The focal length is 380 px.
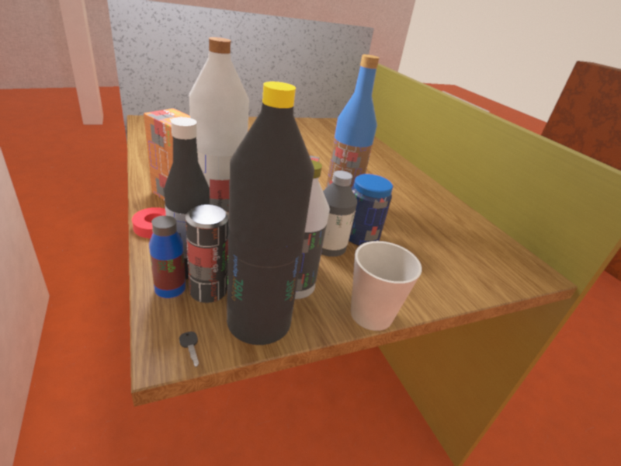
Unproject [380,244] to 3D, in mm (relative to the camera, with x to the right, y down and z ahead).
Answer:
(100, 16, 542)

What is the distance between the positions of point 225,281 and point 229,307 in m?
0.06

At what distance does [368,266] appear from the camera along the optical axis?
555 millimetres

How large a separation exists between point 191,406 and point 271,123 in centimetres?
100.2

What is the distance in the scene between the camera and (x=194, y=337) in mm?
480

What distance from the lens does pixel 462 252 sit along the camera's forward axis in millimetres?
738

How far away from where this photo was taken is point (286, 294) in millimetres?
457

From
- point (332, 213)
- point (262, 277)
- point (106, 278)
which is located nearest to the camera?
point (262, 277)

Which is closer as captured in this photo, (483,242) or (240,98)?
(240,98)

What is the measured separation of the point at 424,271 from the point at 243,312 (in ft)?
1.16

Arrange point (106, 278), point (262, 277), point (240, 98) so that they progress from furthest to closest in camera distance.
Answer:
point (106, 278) > point (240, 98) > point (262, 277)

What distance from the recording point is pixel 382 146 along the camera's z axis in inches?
46.52

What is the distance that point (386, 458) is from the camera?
3.431 feet

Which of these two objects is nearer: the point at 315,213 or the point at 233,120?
the point at 315,213

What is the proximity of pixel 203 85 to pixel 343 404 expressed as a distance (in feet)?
3.27

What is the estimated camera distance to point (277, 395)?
3.800 ft

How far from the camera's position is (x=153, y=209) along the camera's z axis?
681 millimetres

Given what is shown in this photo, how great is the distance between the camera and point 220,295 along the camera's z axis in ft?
1.75

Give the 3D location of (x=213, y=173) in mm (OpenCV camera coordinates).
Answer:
(-153, -93, 595)

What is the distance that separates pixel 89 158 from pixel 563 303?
8.073 feet

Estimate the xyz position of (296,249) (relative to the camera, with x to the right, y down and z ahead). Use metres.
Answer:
(-0.015, 0.019, 0.427)

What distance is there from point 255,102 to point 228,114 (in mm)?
724

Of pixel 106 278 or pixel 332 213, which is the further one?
pixel 106 278
